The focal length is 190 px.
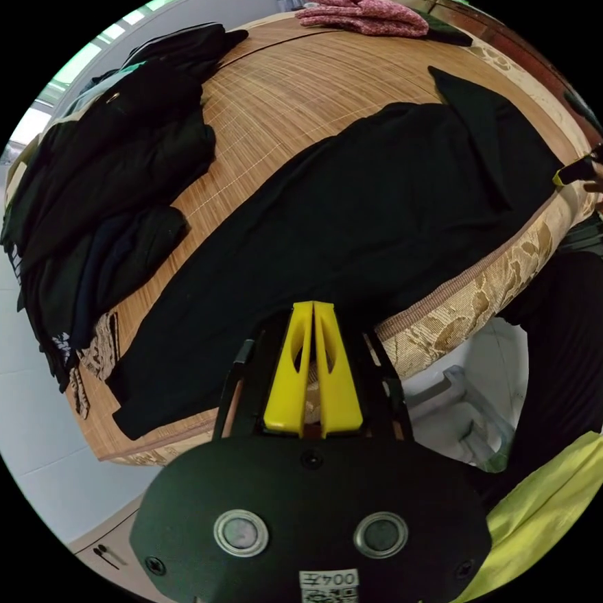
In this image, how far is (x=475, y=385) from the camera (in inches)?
18.46

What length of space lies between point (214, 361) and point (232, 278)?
0.305ft

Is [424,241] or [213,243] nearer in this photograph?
[424,241]

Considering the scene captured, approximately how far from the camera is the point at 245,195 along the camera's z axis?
0.685 feet

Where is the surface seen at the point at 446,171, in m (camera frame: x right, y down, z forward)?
(0.157, -0.147, 0.148)

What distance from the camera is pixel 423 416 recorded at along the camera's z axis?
0.502 m

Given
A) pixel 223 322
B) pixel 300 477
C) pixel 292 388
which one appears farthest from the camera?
pixel 223 322

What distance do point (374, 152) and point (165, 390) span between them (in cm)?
39.0

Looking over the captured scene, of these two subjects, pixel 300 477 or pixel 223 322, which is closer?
pixel 300 477

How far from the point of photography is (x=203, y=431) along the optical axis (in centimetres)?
20.6

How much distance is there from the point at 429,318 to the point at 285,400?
0.518 ft

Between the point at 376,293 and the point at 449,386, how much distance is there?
0.679 metres

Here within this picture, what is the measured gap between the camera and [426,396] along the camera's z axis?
577 mm

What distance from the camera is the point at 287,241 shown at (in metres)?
0.187

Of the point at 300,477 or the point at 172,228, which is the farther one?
the point at 172,228

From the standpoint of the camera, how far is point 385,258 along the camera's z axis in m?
0.162

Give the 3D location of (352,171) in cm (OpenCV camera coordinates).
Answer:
(5.2, -13.5, 17.1)

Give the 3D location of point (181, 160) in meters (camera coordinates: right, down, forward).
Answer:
(-0.169, -0.197, 0.198)

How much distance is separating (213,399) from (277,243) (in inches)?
7.48

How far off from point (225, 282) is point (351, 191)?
0.527 feet

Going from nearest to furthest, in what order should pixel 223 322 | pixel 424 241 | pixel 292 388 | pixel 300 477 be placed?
pixel 300 477 < pixel 292 388 < pixel 424 241 < pixel 223 322

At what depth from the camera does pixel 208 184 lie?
0.224 meters

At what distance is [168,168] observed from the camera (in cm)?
19.6
